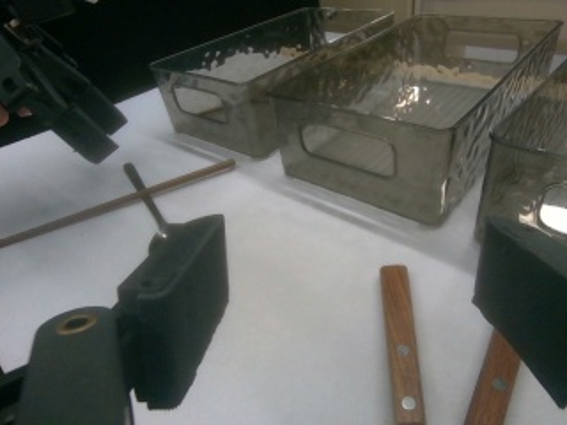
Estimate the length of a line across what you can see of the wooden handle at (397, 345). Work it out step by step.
Actual span ≈ 1.4 cm
Edge pixels: (386, 347), (415, 344)
Span in pixels = √((415 − 386)² + (347 − 344)²) = 29 px
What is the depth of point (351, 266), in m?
0.252
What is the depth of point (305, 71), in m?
0.334
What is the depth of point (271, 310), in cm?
23.2
